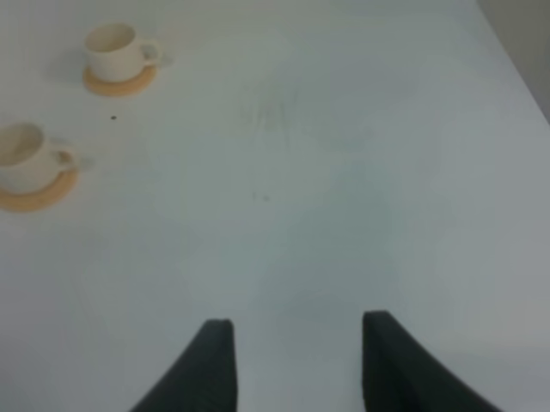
Depth reading at point x=425, y=106? Give it in millimetres. A rough figure will do.
Answer: ~480 millimeters
Is point x=120, y=219 less than 500 millimeters from the camera? (Y/N)
Answer: Y
the depth at point x=283, y=127? Give it in millimetres. A rough figure will do.
Answer: ~465 millimeters
